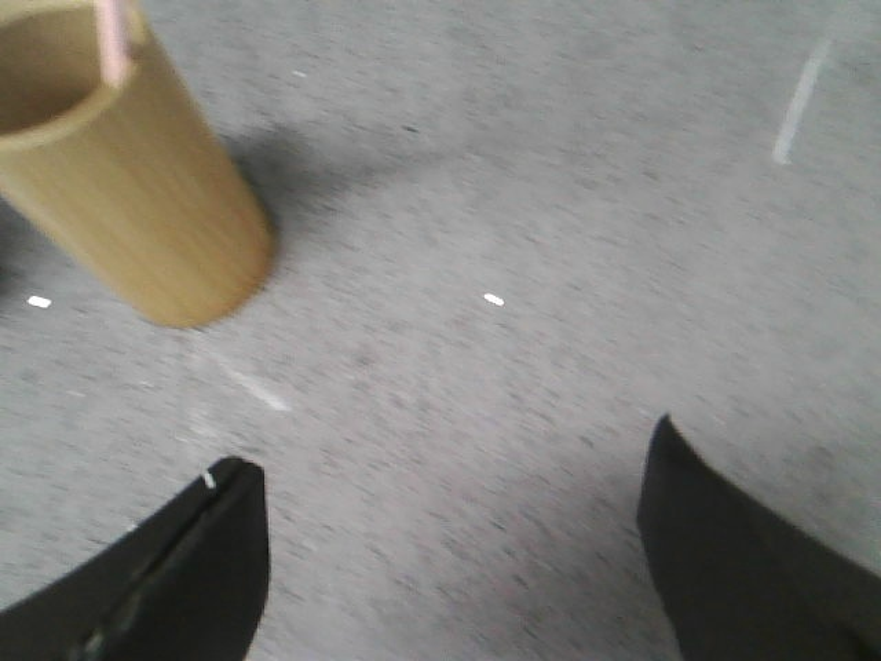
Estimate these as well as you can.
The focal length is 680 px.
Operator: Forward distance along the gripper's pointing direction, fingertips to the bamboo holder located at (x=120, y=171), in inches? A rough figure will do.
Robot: 6 inches
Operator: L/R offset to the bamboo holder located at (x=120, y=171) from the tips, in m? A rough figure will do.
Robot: left: 0.11 metres
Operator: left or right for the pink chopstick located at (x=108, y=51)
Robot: left
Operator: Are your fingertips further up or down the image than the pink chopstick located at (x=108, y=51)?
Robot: down
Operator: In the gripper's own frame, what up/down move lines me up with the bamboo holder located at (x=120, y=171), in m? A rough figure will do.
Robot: up: 0.03 metres
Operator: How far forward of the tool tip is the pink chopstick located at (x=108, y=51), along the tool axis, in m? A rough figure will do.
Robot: 0.14 metres
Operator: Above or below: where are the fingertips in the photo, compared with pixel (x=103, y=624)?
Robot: above
